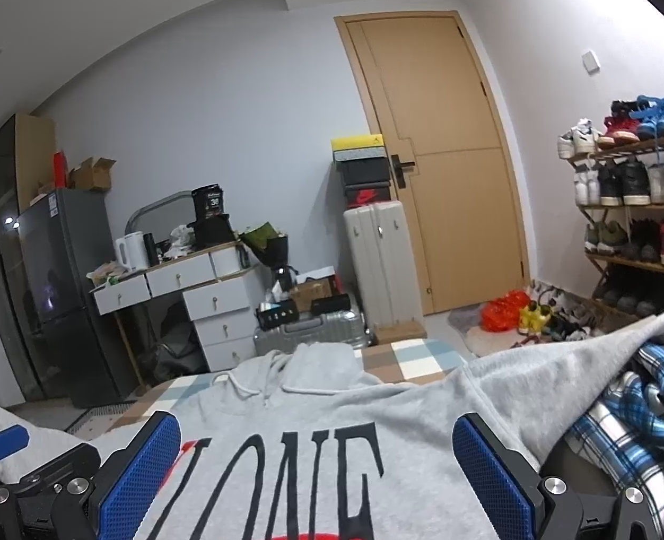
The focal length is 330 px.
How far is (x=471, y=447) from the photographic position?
0.088m

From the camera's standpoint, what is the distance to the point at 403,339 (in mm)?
1289

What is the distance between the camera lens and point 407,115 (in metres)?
1.760

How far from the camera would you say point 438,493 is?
0.227 m

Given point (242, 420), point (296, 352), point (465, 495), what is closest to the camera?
point (465, 495)

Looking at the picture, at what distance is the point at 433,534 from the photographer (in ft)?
0.612

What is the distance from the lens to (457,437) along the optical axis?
0.322ft

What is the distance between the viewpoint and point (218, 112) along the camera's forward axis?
172.0cm

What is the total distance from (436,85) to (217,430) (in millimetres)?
2081

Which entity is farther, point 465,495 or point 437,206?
point 437,206

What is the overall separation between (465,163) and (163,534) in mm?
2076

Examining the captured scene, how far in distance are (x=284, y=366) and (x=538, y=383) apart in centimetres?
44.6

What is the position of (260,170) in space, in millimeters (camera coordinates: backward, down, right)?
(-1783, -576, -400)

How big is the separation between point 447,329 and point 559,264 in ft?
2.661

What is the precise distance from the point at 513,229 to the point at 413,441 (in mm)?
1927

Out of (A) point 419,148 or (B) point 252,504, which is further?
(A) point 419,148

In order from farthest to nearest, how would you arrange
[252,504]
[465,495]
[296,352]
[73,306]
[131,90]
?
[131,90]
[73,306]
[296,352]
[252,504]
[465,495]

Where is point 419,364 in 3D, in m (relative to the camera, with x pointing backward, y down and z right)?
(-0.513, 0.152, 0.147)

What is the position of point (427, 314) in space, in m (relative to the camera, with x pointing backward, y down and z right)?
(-1.926, 0.262, 0.582)

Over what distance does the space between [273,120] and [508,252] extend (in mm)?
1623

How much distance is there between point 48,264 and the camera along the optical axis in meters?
1.350

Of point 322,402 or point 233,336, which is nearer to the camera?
point 322,402

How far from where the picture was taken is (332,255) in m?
1.863
